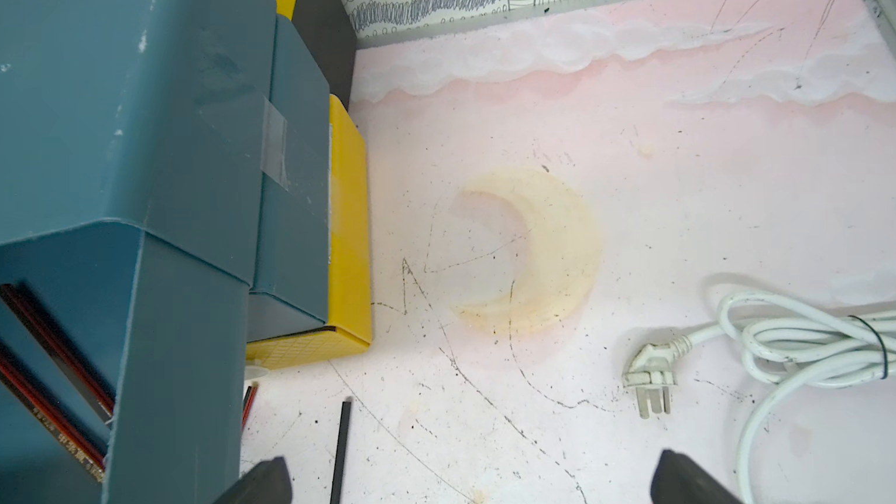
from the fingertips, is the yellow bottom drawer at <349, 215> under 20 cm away No.
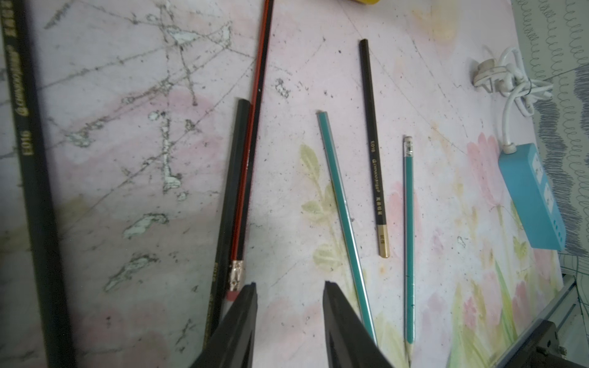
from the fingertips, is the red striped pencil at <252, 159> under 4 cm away No.
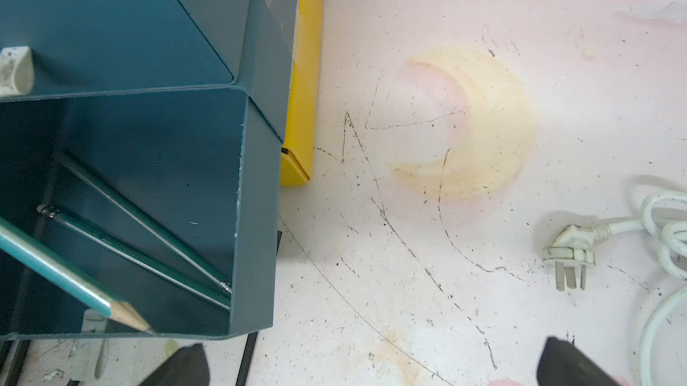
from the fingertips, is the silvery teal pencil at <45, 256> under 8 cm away No.
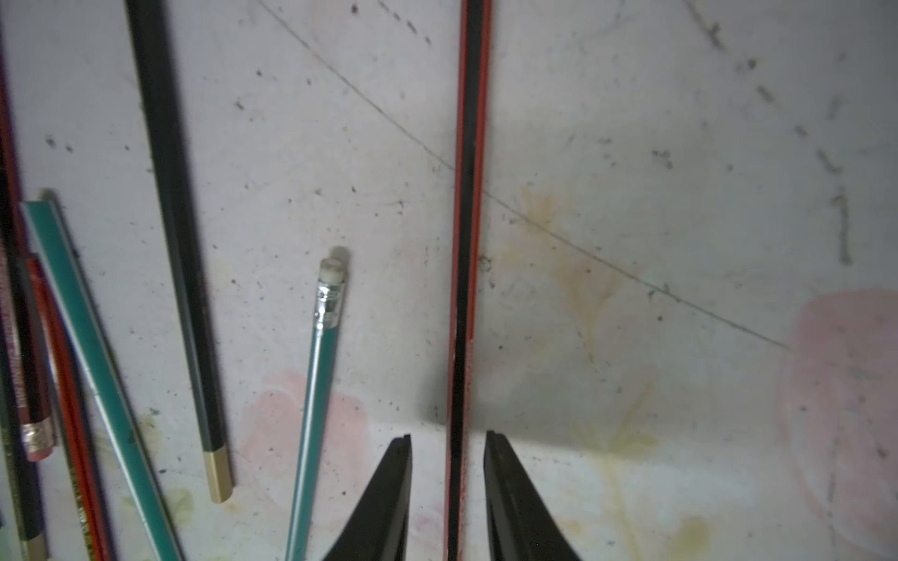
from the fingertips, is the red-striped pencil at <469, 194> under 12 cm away Yes.
